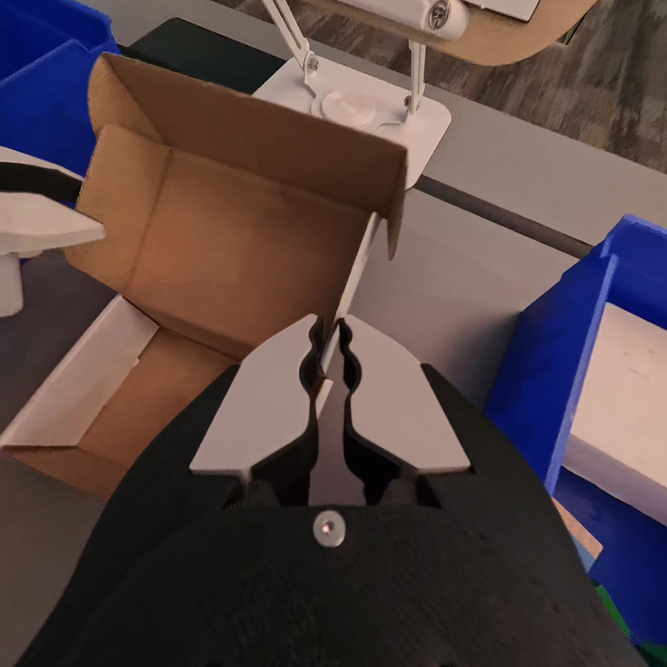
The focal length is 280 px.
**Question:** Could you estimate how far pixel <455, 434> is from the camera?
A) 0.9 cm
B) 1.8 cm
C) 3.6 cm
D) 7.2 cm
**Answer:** D) 7.2 cm

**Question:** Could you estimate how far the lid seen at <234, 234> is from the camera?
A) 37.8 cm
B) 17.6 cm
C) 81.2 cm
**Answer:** B) 17.6 cm

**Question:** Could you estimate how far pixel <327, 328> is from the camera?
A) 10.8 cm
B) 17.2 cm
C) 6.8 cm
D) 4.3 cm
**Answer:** B) 17.2 cm

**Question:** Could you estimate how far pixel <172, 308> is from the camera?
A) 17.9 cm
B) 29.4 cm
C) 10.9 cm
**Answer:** A) 17.9 cm

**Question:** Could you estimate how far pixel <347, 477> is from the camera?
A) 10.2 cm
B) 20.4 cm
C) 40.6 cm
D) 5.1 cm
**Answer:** B) 20.4 cm

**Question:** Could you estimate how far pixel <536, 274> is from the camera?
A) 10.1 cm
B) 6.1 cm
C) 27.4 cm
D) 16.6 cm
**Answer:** C) 27.4 cm

